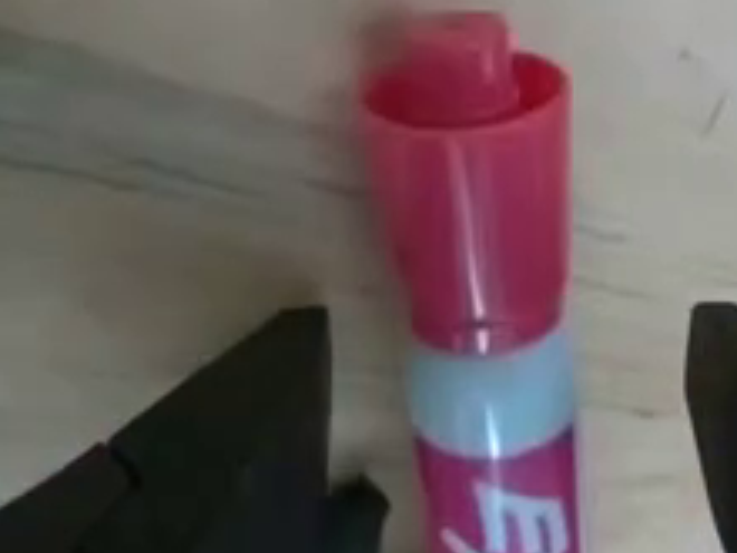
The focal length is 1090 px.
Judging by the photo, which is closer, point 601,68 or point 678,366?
point 601,68

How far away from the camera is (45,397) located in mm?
97

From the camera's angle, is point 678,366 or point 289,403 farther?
point 678,366

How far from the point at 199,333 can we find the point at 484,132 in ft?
0.107

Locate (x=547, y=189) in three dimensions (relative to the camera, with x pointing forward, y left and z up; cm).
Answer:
(9.2, -1.5, 0.7)

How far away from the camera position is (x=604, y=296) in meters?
0.117

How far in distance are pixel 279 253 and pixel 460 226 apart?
0.018 metres

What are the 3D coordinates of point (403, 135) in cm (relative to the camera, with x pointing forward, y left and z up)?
(8.7, -0.3, 1.1)

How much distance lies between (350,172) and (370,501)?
3.6 centimetres

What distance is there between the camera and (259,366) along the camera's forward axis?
90mm

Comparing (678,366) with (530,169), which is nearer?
(530,169)

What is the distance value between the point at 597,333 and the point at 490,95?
39mm

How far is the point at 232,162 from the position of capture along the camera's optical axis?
0.093 m

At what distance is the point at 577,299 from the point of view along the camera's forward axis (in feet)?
0.378

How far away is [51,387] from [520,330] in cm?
4.1

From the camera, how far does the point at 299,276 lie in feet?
0.331

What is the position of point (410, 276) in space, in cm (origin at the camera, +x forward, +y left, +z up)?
(9.7, -0.4, 0.0)

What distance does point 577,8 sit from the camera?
0.325 feet

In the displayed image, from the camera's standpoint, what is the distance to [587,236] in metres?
0.112

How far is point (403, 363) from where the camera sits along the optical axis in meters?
0.109

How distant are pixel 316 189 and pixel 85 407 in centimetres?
2.8
